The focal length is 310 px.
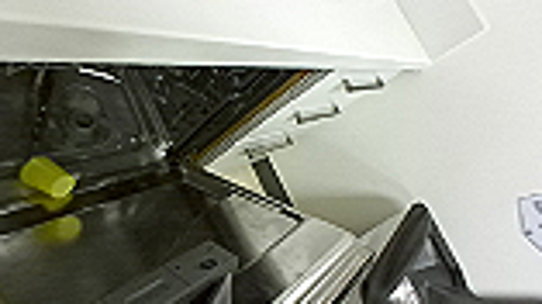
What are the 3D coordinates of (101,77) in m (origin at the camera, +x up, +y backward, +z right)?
(0.232, -0.988, -0.527)

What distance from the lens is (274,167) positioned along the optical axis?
4.663 ft

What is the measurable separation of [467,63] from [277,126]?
588mm

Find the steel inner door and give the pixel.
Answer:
[163, 247]

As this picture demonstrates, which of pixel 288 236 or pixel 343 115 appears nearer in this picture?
pixel 288 236

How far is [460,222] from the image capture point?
3.263 ft

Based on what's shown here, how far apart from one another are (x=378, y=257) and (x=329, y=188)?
52.2cm

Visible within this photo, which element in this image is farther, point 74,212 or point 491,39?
point 491,39

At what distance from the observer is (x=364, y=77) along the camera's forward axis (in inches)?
33.68

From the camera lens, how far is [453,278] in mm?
980

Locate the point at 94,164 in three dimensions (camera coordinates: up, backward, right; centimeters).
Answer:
(-3.3, -86.5, -48.1)

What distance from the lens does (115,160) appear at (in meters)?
0.905

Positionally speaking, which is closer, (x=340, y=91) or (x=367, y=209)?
(x=340, y=91)

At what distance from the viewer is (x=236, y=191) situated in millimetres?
820

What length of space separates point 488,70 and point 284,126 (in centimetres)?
60.7

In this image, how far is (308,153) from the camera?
129.2 cm

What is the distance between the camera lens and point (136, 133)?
3.238 feet

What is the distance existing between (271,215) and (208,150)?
31.3cm
